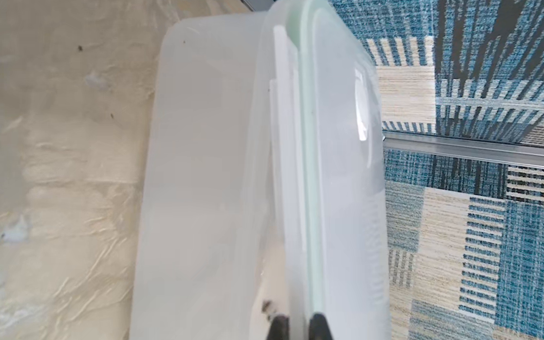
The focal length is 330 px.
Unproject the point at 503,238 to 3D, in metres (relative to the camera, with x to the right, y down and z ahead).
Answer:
(0.442, 0.121, 0.594)

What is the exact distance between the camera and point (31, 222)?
12.2cm

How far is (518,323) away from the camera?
22.55 inches

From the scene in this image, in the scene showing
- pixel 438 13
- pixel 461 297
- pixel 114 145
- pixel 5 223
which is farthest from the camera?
pixel 461 297

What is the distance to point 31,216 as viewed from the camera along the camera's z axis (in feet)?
0.398

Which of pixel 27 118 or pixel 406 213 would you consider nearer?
pixel 27 118

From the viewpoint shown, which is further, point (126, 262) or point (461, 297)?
point (461, 297)

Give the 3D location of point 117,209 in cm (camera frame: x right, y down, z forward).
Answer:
(-6.6, 1.5, 15.0)

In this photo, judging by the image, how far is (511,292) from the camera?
22.90 inches

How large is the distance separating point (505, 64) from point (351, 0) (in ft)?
0.585

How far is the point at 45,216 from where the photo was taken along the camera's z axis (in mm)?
125

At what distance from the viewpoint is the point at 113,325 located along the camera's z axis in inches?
6.19

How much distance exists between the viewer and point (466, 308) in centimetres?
61.7

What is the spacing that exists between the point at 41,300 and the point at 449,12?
0.294 metres

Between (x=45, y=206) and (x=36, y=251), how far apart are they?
0.57 inches

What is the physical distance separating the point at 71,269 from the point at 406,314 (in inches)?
26.87

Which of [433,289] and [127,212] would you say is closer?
[127,212]

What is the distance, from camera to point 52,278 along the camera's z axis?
13.1 centimetres

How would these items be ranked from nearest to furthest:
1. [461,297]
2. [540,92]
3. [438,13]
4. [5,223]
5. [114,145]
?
[5,223], [114,145], [438,13], [540,92], [461,297]

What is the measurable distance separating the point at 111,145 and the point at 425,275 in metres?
0.674

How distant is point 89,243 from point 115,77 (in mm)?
64

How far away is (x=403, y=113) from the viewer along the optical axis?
52.6 centimetres

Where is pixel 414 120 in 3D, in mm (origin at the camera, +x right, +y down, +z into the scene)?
(255, -84, 556)
